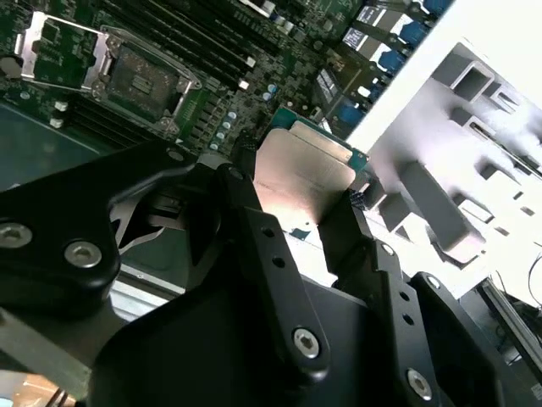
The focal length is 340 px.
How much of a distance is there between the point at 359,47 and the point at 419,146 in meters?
0.14

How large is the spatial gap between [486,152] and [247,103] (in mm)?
282

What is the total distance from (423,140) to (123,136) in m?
0.34

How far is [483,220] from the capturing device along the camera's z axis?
42.9 cm

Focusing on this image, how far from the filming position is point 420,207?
0.35 m

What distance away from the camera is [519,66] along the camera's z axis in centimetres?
34.0

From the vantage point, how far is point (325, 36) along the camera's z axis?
31.1 centimetres

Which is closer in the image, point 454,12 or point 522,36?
point 454,12

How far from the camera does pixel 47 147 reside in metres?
0.34

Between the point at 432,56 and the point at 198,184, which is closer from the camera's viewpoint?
the point at 198,184

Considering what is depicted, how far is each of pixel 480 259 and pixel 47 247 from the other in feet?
1.83

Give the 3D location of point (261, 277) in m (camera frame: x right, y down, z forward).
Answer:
(-0.002, 0.016, 0.071)

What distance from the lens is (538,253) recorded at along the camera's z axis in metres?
1.41

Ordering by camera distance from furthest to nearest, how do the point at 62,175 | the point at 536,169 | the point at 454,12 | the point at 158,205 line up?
1. the point at 536,169
2. the point at 454,12
3. the point at 158,205
4. the point at 62,175

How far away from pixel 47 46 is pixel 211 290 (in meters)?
0.35

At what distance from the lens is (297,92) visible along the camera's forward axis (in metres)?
0.34

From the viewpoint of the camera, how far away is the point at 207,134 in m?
0.36

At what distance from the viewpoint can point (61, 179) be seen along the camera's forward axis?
7.6cm

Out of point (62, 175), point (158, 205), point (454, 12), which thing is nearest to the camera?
point (62, 175)

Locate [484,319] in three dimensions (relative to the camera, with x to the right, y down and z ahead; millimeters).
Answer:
(1218, 663, 1880)

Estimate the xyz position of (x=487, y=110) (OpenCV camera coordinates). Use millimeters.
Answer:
(237, -99, 361)

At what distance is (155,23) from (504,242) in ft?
1.70

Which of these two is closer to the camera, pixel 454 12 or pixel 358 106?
pixel 454 12
